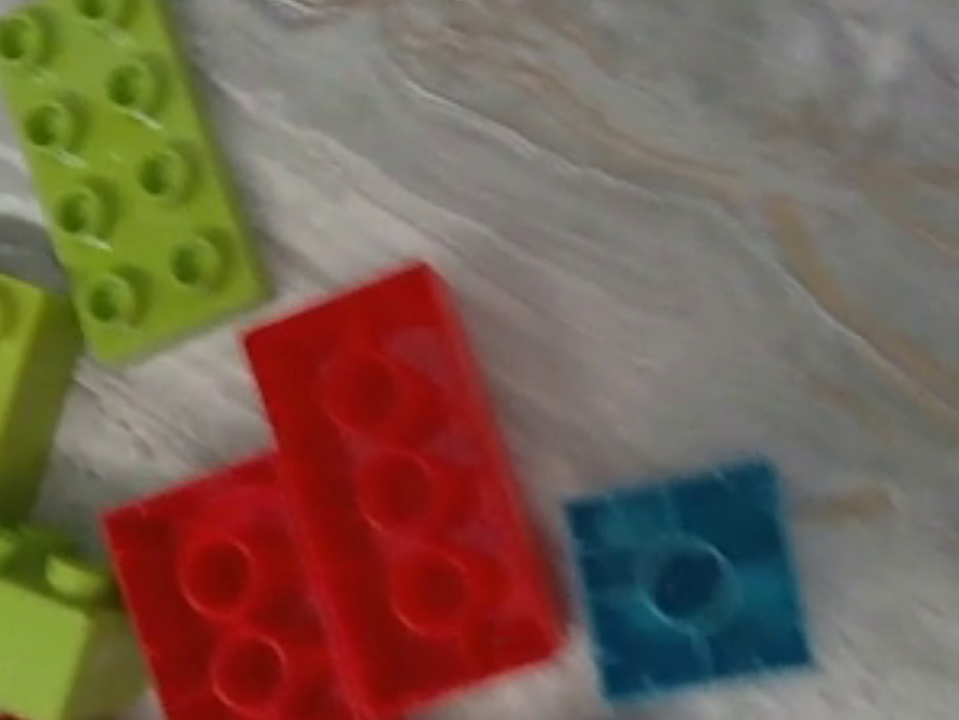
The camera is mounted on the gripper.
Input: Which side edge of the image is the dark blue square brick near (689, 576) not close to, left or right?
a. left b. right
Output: a
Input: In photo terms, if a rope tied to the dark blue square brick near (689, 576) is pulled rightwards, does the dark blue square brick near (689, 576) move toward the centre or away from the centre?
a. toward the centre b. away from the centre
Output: b
